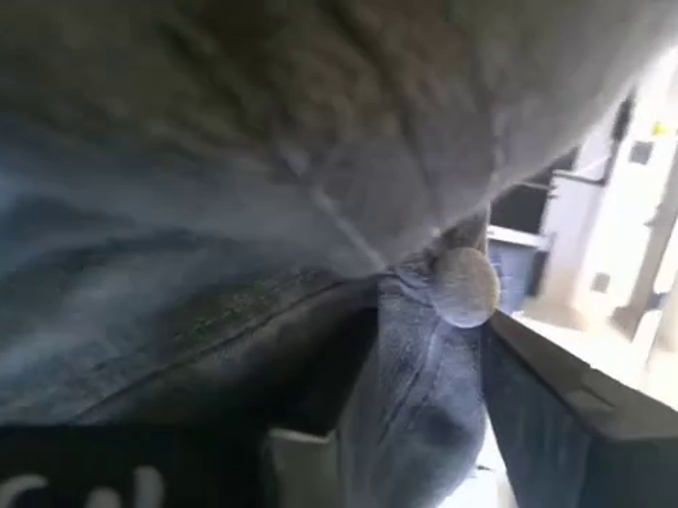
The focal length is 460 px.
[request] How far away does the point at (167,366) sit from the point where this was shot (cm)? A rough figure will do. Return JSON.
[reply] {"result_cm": 8}
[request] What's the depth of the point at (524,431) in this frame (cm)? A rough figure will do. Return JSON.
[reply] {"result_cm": 7}
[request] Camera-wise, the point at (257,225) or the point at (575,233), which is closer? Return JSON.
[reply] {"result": "point at (257,225)"}
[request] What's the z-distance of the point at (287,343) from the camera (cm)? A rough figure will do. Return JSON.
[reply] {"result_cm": 8}
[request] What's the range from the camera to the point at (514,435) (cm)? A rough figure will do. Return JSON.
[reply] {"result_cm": 8}
